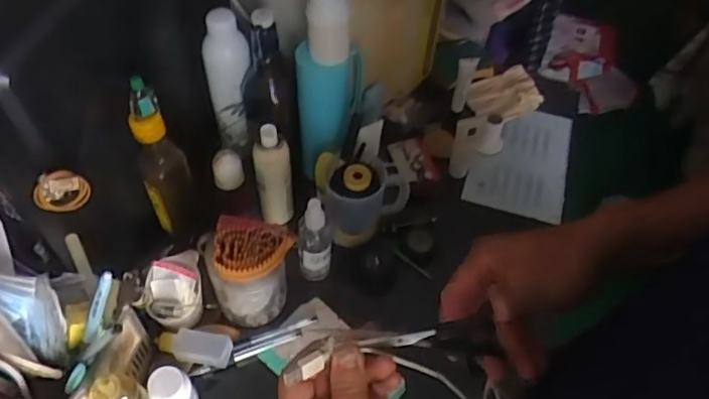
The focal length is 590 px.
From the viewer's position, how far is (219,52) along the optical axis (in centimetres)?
73.5

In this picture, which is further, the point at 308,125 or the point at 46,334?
the point at 308,125

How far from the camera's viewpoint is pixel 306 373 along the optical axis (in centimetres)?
40.4

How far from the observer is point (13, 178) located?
0.550 m

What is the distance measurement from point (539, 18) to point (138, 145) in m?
0.778

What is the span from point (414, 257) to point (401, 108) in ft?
0.861

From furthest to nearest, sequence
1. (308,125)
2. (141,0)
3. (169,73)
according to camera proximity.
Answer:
1. (308,125)
2. (169,73)
3. (141,0)

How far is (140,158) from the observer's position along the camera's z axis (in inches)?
25.11

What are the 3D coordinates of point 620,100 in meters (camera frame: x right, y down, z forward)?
(0.980, -0.365, 2.181)

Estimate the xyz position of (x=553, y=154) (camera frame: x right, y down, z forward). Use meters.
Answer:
(0.310, -0.070, 0.923)

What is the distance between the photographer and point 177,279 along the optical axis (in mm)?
691

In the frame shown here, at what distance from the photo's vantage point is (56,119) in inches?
21.28

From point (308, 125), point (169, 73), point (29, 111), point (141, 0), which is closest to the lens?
point (29, 111)

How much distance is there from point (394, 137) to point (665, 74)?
1436 millimetres

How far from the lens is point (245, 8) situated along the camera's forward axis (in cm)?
78.6

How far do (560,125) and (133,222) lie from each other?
26.09 inches

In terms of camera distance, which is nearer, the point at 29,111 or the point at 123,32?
the point at 29,111

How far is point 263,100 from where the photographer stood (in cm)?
74.3

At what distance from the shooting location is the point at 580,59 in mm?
2099

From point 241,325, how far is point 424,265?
0.818 feet

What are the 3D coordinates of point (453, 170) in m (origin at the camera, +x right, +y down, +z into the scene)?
(0.147, -0.043, 0.881)

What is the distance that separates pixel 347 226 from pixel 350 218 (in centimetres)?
1.2

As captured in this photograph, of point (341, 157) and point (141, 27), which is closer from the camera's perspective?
point (141, 27)
